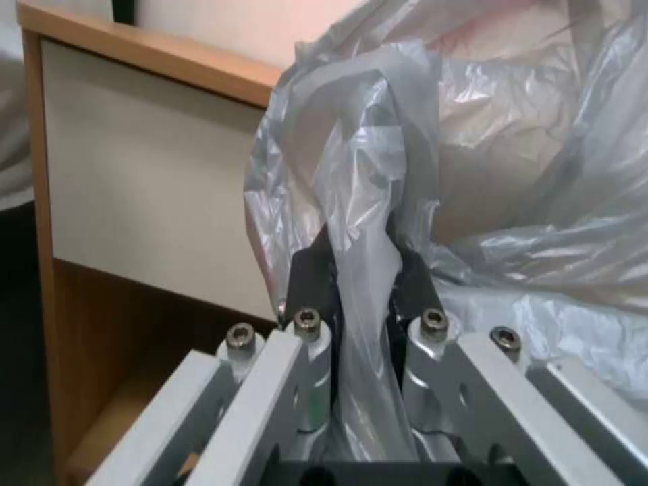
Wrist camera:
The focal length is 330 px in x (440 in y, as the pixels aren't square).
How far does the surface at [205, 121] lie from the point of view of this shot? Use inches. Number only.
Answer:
10
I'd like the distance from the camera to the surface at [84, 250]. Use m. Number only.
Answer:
0.30
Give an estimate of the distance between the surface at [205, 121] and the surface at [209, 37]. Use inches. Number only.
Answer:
14
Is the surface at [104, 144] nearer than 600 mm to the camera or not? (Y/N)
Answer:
Y.
